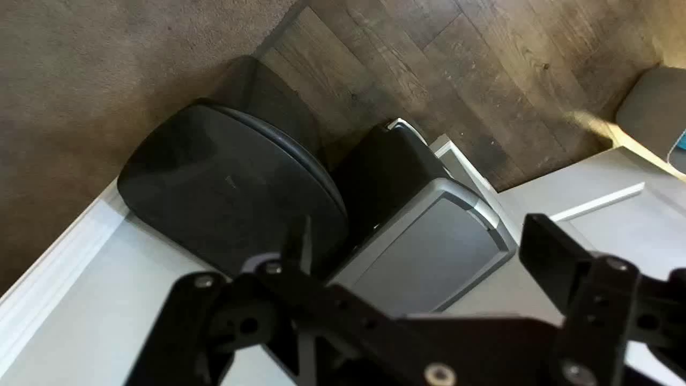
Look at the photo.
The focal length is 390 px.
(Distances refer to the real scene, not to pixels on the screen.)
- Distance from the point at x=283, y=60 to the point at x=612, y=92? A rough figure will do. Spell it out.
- one hundred six centimetres
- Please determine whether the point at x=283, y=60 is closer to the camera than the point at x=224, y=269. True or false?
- false
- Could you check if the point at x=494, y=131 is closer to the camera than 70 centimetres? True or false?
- false
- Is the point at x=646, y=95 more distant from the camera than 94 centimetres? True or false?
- true
